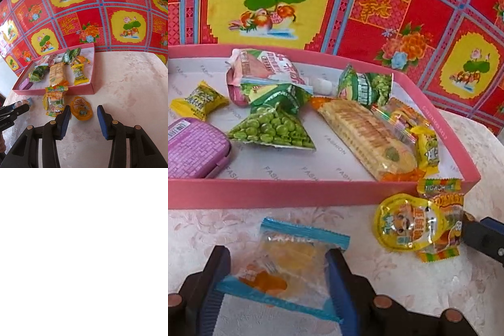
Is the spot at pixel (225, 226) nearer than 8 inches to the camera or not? Yep.
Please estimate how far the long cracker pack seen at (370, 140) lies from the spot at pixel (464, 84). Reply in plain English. Around 10.3 inches.
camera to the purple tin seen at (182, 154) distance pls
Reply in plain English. The camera is 4.9 inches from the purple tin seen at (182, 154).
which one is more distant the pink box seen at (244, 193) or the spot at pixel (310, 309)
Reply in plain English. The pink box seen at (244, 193) is more distant.
